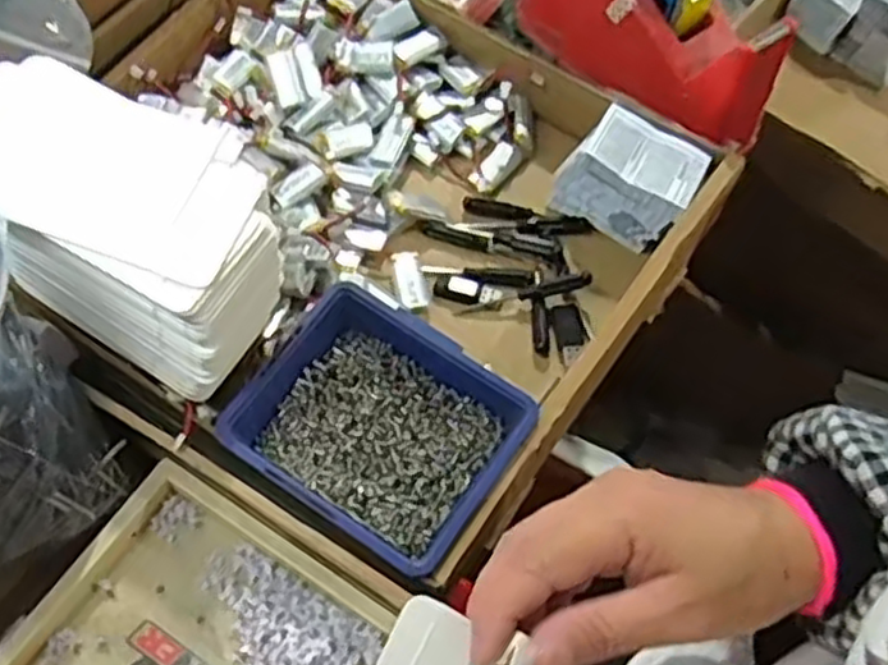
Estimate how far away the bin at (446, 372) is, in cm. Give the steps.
Edges: (275, 353), (484, 502)
Real size ≈ 14.7 cm
Size in the image = sqrt((484 - 275)^2 + (502 - 353)^2) = 257 px
Focal length ≈ 890 px
Depth = focal length * real size / size in the image = 890 * 14.7 / 257 = 50.9 cm
